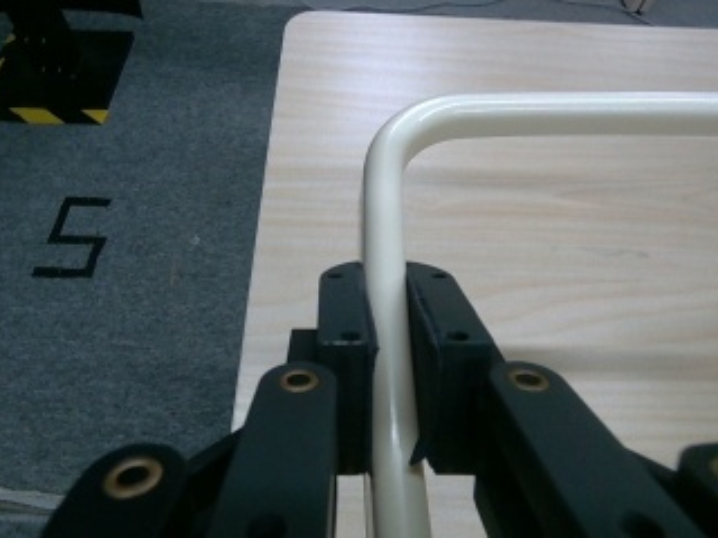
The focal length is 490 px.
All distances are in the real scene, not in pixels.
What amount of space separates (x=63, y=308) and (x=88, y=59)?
728 mm

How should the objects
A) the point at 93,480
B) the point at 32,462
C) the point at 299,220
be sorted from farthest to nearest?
the point at 32,462, the point at 299,220, the point at 93,480

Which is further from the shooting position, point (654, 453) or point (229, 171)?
point (229, 171)

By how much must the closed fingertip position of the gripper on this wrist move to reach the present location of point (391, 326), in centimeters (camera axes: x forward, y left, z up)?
(-2.0, 0.0, -0.4)

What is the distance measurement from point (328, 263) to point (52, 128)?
1169 mm

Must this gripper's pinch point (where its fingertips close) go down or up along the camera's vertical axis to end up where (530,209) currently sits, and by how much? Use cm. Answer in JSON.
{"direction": "up", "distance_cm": 3.9}

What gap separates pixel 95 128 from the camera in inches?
44.19

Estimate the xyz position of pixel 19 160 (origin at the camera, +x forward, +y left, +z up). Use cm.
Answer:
(106.0, 76.9, 24.6)

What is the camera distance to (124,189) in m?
1.037

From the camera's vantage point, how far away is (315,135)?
0.288 meters

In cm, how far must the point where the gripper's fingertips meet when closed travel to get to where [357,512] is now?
11.6

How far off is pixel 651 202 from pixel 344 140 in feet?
0.585

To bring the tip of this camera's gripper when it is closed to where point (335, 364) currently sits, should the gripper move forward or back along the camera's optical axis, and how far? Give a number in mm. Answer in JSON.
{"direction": "back", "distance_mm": 39}

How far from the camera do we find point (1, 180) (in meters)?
1.028

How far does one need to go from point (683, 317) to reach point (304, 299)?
0.607 feet

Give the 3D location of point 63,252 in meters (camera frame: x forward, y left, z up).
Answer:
(0.948, 0.593, 0.034)

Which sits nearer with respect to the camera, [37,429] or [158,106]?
[37,429]

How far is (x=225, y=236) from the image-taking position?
3.264ft

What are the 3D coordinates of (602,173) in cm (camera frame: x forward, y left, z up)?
(28.7, -14.2, 5.6)

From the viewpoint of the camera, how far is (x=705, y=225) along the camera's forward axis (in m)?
0.273

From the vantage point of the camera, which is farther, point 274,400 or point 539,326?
point 539,326

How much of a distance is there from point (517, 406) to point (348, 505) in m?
0.149

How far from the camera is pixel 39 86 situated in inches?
46.08

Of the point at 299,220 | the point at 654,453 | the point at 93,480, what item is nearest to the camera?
the point at 93,480

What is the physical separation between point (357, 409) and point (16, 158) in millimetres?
1284

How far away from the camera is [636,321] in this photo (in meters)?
0.238

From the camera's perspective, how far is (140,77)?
122.3cm
